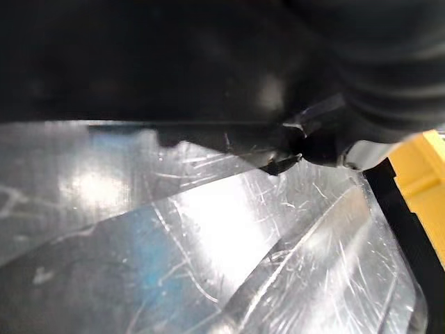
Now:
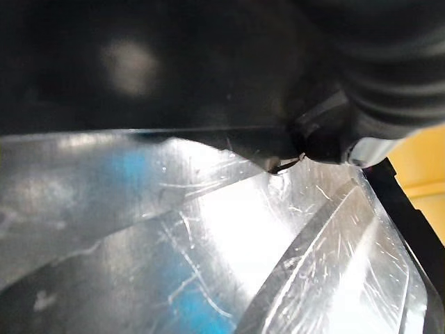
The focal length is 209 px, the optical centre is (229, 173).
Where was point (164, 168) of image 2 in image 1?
moved
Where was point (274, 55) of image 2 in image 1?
on the gripper
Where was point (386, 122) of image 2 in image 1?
on the gripper
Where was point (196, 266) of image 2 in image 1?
moved
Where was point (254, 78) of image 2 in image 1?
on the gripper
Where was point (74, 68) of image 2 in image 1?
on the gripper
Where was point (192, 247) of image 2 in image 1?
moved
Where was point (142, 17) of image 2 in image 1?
on the gripper
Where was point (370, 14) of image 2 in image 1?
on the gripper
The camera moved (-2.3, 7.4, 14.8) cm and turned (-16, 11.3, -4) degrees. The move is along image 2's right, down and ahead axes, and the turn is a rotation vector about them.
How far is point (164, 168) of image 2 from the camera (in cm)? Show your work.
Match in image 1: it moved, so can't triangulate
Depth by eye ~ 8.1 cm
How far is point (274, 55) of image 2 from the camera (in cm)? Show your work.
Match in image 1: it moves with the camera, so can't triangulate
Depth by eye ~ 6.7 cm
